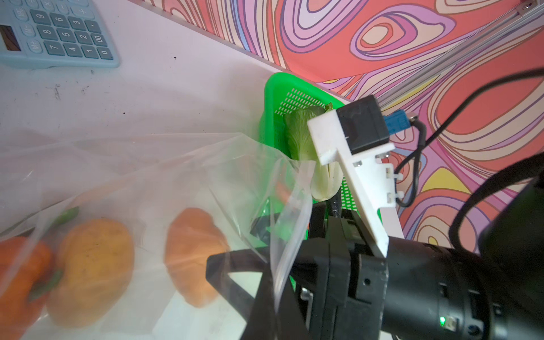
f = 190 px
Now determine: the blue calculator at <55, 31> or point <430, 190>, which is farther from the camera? point <430, 190>
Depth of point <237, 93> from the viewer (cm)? 41.3 centimeters
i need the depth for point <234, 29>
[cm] 45.1 centimeters
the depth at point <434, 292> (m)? 0.107 meters
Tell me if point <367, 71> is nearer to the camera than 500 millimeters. no
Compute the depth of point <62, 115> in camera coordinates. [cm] 24.2 centimeters
